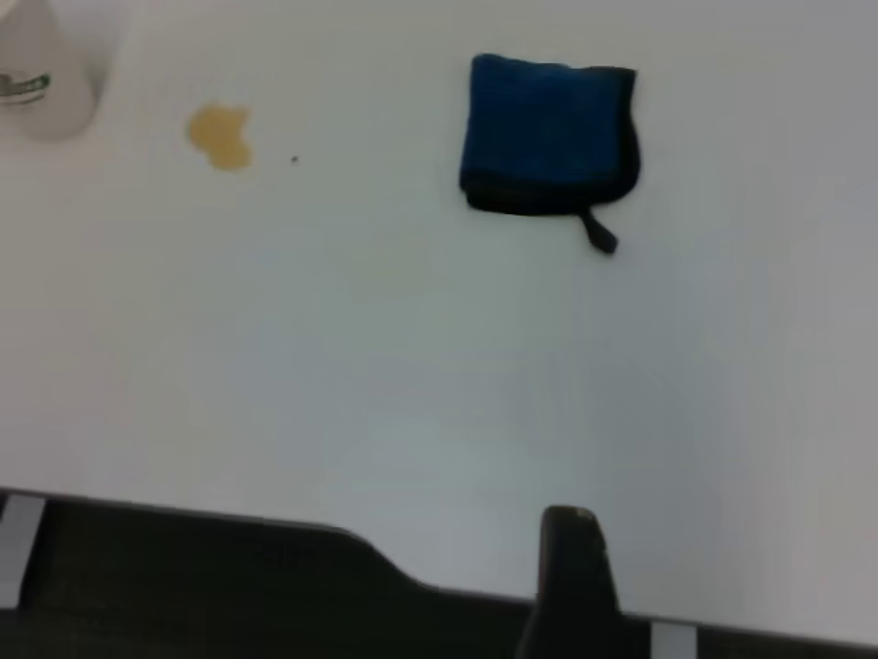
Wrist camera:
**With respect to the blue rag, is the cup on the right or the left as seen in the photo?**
left

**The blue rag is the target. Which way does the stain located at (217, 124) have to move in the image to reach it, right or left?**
right

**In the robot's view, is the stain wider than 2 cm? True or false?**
true

